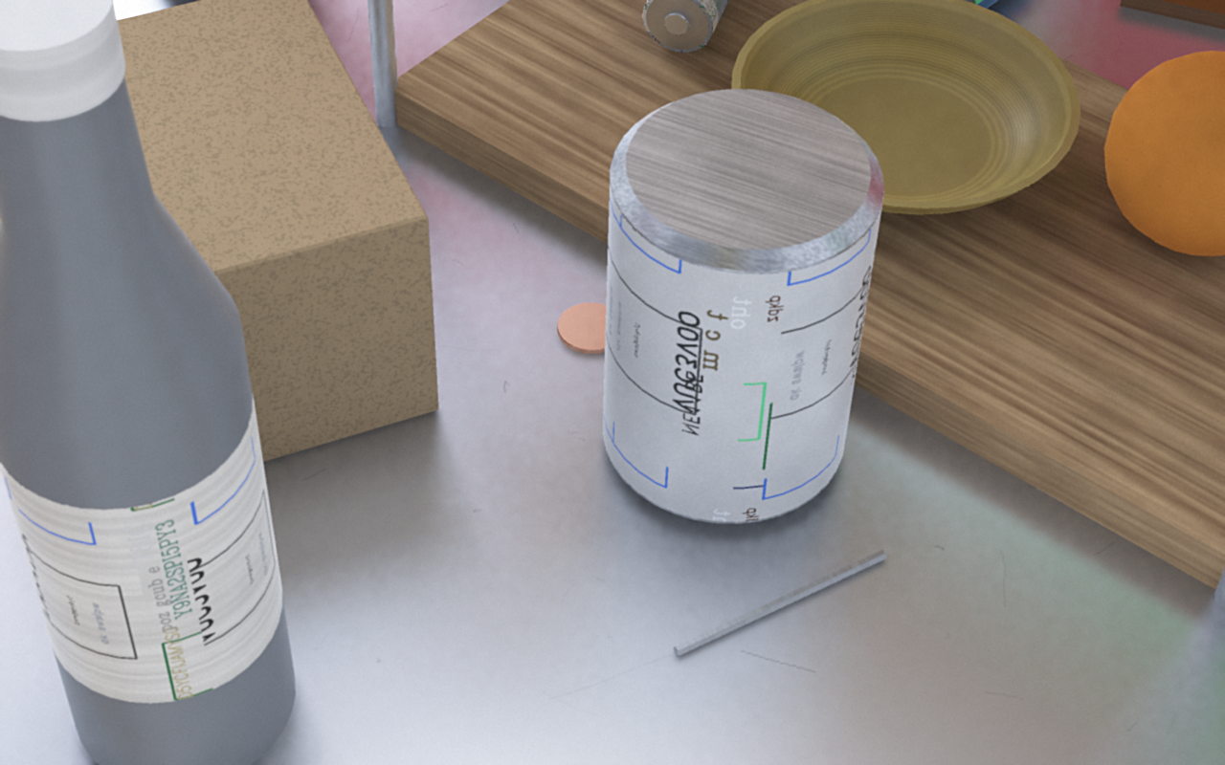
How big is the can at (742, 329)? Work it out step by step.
Actual size ≈ 12.6 cm
Opposite edges: (737, 523), (749, 88)
Size in pixels = √((749 − 737)² + (523 − 88)²) = 435 px
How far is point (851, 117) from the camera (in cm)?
71.4
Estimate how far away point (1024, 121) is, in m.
0.706
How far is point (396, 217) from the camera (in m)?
0.581
